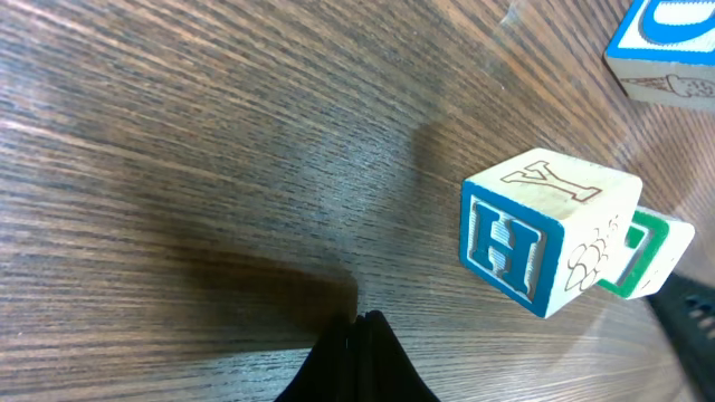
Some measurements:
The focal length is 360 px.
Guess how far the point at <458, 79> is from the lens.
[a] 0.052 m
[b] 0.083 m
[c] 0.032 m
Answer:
b
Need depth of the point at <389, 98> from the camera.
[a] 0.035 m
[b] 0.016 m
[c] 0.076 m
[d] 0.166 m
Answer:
c
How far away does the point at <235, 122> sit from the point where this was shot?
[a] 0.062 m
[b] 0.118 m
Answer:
a
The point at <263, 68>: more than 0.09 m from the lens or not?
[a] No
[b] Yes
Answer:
a
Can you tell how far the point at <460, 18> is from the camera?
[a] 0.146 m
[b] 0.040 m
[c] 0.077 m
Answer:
c
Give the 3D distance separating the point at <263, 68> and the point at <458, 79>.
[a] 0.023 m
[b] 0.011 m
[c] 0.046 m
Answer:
c
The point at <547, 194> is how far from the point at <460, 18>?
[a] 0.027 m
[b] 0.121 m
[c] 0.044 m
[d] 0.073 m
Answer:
c
